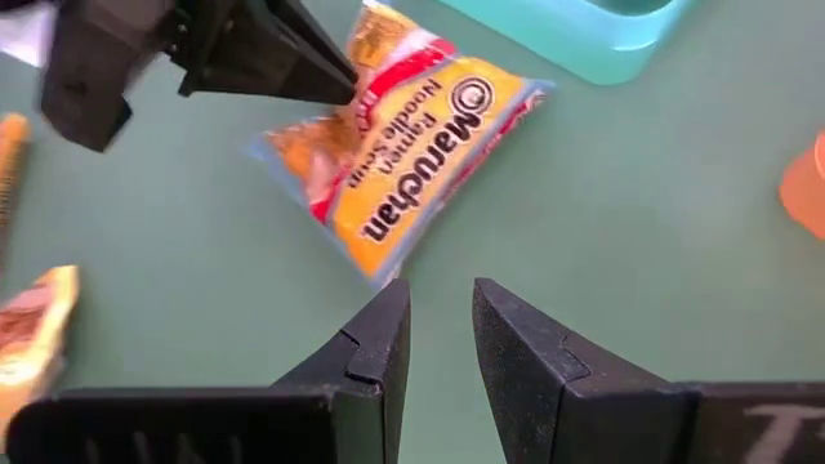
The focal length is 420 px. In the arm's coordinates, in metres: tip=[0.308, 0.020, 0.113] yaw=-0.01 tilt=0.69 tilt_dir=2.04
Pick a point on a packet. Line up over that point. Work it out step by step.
Packet: pixel (370, 163)
Going straight down, the gripper lands at: (513, 320)
Gap right in the picture ~ -0.060 m
Gap up in the picture ~ 0.076 m
Picture right, in the arm's axes = (cos(yaw), sin(yaw)) = (cos(-0.01), sin(-0.01)) = (1.000, -0.010)
Picture up, in the arm's axes = (-sin(yaw), cos(yaw)) = (0.010, 1.000)
Move = gap right * picture right + gap up * picture up = -0.060 * (1.000, -0.010) + 0.076 * (0.010, 1.000) = (-0.059, 0.077) m
Target = tip + move = (0.308, 0.020) + (-0.059, 0.077) = (0.249, 0.097) m
Distance to move = sqrt((-0.059)**2 + 0.077**2) = 0.097 m
Already lined up (within 0.02 m)? 0.097 >= 0.02, so no
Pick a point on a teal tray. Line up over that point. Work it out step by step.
Teal tray: pixel (600, 36)
Going straight down, the gripper lands at: (513, 320)
Gap right in the picture ~ 0.052 m
Gap up in the picture ~ 0.122 m
Picture right, in the arm's axes = (cos(yaw), sin(yaw)) = (cos(-0.01), sin(-0.01)) = (1.000, -0.010)
Picture up, in the arm's axes = (-sin(yaw), cos(yaw)) = (0.010, 1.000)
Move = gap right * picture right + gap up * picture up = 0.052 * (1.000, -0.010) + 0.122 * (0.010, 1.000) = (0.053, 0.121) m
Target = tip + move = (0.308, 0.020) + (0.053, 0.121) = (0.361, 0.141) m
Distance to move = sqrt(0.053**2 + 0.121**2) = 0.132 m
Already lined up (within 0.02 m)? 0.132 >= 0.02, so no
